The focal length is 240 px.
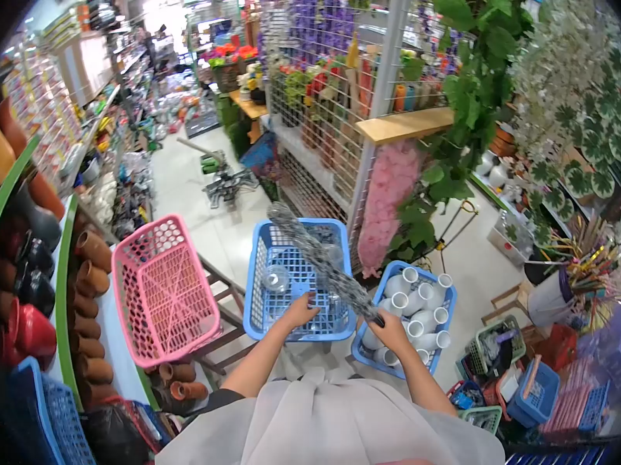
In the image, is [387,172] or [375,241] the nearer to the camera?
[387,172]

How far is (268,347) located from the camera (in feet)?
1.417

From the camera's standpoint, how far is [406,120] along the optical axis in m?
0.533

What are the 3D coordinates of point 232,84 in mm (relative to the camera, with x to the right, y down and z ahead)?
(-659, -1216, 1609)

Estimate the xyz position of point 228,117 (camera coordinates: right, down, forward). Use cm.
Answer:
(-89.7, -123.9, 224.4)

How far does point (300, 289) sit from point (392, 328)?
384mm

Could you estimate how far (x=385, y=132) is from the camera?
50.1 cm

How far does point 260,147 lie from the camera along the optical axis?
137.6cm

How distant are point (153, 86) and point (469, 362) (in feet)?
18.329

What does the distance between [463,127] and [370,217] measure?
425mm

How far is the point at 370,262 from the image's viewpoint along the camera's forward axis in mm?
962

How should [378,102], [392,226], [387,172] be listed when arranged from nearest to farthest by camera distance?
1. [378,102]
2. [387,172]
3. [392,226]

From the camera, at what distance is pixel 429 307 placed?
80.5 cm

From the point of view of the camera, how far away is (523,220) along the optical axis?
152.8 centimetres

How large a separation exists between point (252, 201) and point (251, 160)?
63.0cm

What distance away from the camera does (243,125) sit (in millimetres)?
1973

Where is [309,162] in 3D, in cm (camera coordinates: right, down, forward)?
(-0.8, -34.5, 113.1)

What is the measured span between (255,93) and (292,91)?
0.841 m

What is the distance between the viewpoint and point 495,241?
5.212 feet

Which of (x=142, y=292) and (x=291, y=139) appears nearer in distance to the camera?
(x=142, y=292)

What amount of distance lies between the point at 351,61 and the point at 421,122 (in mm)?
266

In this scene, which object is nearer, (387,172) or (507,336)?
(387,172)

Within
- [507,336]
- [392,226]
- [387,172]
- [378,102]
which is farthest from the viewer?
[507,336]
